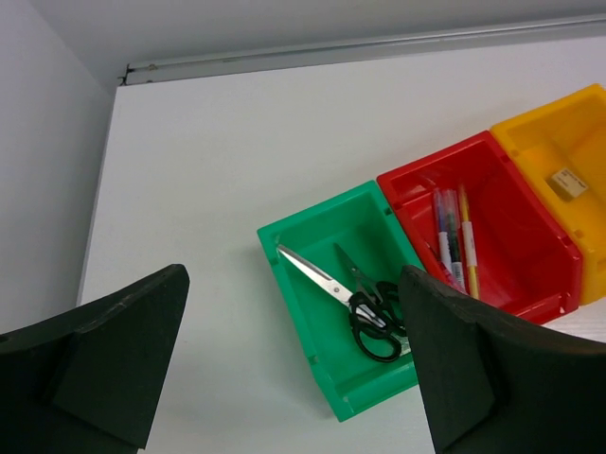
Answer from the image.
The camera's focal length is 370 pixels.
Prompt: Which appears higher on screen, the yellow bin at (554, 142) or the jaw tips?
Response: The yellow bin at (554, 142).

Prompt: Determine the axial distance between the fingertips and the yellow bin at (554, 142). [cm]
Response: Approx. 24.4 cm.

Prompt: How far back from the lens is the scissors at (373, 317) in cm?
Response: Approx. 33.7 cm.

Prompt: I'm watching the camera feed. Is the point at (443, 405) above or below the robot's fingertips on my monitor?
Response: Below.

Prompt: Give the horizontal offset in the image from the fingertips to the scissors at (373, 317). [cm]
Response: 6.8 cm to the right.

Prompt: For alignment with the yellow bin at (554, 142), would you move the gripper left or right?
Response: Right.

